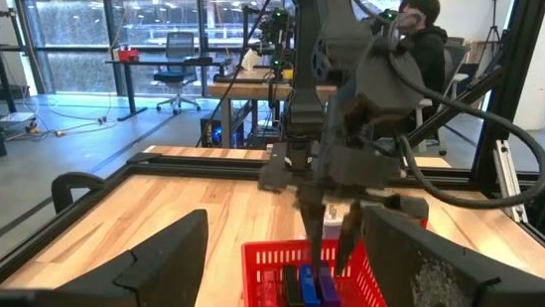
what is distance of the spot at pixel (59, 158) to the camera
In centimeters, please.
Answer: 301.0 cm
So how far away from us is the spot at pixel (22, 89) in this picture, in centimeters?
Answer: 437.9 cm
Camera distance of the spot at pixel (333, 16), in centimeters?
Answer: 40.5 cm
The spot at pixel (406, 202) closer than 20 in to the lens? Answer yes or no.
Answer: yes
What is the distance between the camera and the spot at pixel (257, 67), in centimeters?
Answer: 252.7 cm
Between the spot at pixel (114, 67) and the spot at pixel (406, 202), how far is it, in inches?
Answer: 198.5 in
